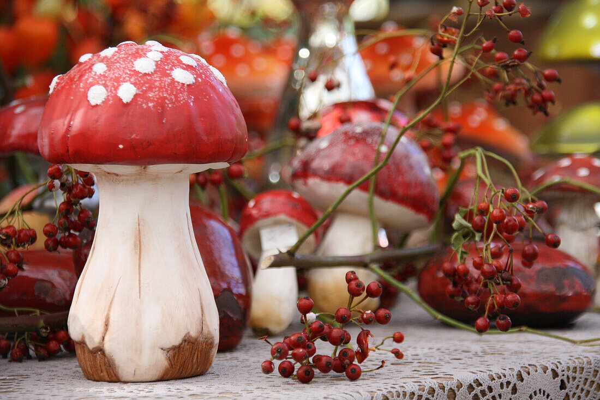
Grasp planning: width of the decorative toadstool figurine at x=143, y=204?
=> around 9.0 cm
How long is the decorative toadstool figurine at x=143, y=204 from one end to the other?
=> around 15.4 cm
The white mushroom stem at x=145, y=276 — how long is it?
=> around 9.9 cm
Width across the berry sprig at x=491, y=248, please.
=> around 5.5 cm
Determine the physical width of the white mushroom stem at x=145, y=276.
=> around 5.9 cm
